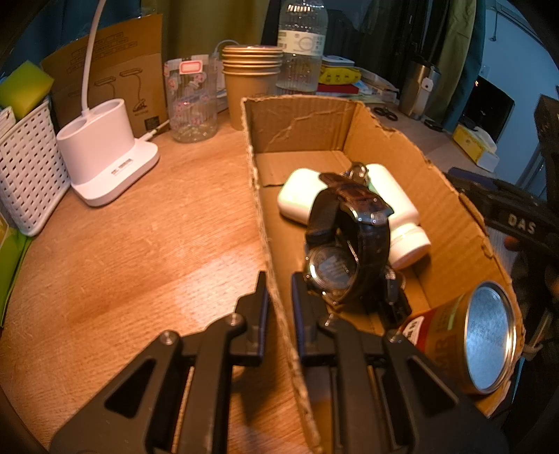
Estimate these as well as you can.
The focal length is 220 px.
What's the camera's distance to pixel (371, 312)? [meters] Looks like 0.121 meters.
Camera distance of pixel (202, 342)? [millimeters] It's about 64 millimeters away.
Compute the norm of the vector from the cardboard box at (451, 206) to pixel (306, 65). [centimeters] Around 23.5 centimeters.
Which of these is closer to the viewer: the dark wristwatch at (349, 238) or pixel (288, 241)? The dark wristwatch at (349, 238) is nearer the lens.
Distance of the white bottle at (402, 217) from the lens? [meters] It's about 0.125 meters away.
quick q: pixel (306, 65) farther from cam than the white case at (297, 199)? yes
